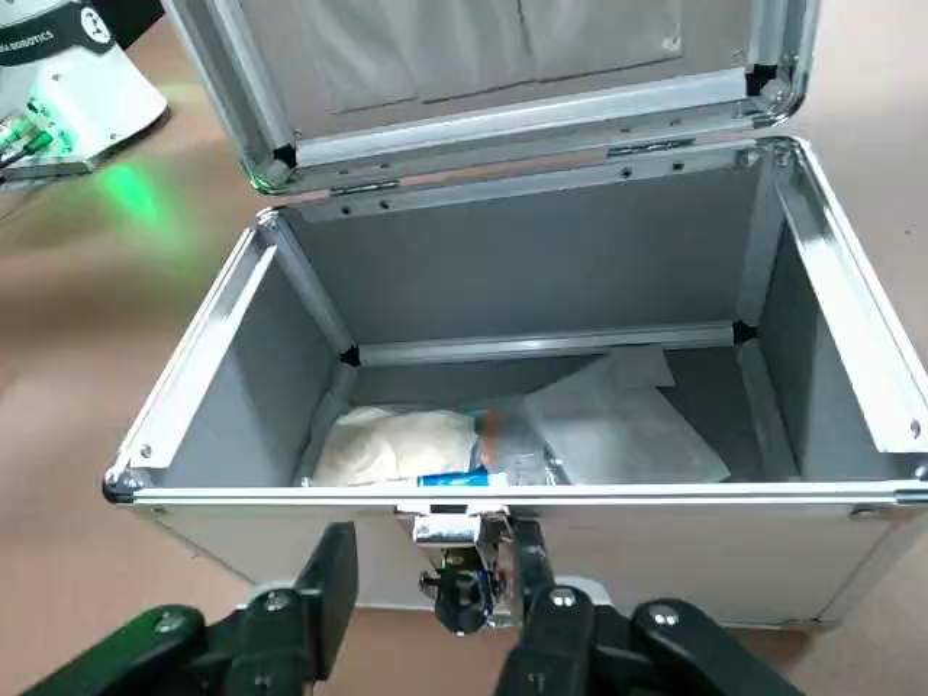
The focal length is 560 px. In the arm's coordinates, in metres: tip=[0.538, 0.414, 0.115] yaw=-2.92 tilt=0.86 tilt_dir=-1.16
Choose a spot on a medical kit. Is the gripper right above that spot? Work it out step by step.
Medical kit: at (854, 572)
Where the gripper would land: (435, 547)
Error right in the image ≈ 0.115 m
Error up in the image ≈ -0.004 m
Image right, in the arm's axes = (cos(yaw), sin(yaw)) = (cos(-2.92), sin(-2.92)) = (-0.976, -0.220)
Image up, in the arm's axes = (-sin(yaw), cos(yaw)) = (0.220, -0.976)
Move = error right × image right + error up × image up = 0.115 × (-0.976, -0.220) + (-0.004) × (0.220, -0.976) = (-0.113, -0.021) m
Target = tip + move = (0.538, 0.414) + (-0.113, -0.021) = (0.425, 0.393) m
Length of the move = √((-0.113)² + (-0.021)²) = 0.115 m
Lined up (within 0.02 m)? 0.115 ≥ 0.02, so no
